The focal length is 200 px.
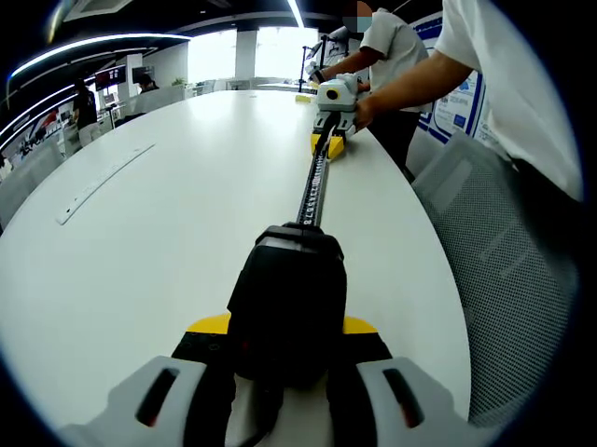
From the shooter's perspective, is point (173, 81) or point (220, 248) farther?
point (173, 81)

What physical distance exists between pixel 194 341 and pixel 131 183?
0.30m

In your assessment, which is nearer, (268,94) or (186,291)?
(186,291)

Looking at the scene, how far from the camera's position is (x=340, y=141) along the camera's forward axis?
1.073ft

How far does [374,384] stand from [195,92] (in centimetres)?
551.8

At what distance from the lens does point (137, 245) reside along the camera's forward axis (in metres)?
0.16

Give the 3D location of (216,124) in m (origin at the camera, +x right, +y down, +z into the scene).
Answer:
(-0.216, -0.301, 0.488)

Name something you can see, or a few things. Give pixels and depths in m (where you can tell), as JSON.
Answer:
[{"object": "long pale strip", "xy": [102, 182]}, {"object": "case", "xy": [287, 303], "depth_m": 0.070}, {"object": "blade", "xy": [315, 191], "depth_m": 0.241}]

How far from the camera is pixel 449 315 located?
0.444 feet

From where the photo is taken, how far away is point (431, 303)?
5.79 inches

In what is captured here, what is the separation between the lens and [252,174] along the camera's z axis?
274 mm

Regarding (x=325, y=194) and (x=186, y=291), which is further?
(x=325, y=194)

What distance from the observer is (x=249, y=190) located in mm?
244

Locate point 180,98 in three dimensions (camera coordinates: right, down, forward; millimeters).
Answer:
(-1274, -1494, 1639)

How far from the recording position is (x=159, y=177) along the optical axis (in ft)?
0.84

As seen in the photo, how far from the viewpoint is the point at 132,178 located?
0.829 ft

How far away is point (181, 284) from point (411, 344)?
19.7cm

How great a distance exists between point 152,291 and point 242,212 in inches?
4.96
